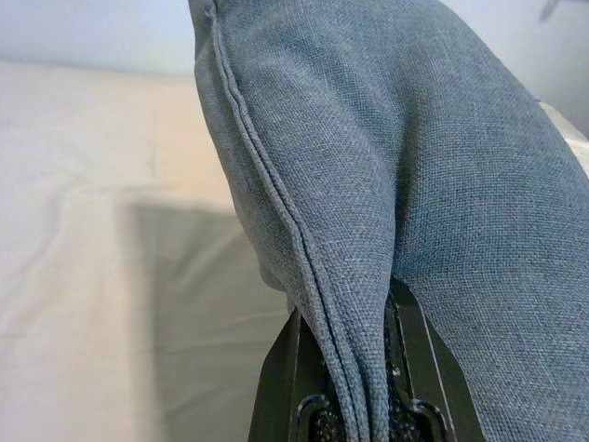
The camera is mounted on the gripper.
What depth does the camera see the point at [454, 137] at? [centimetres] I'd estimate 11.5 cm.
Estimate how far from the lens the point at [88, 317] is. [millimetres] Roughly 319 mm from the viewpoint.
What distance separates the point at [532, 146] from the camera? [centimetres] Maybe 12.2 cm.
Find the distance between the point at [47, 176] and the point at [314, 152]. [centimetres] They're about 46.4 cm apart.
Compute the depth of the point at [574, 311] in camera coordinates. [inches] 3.9 in or so.
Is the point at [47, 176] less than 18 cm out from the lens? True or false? false
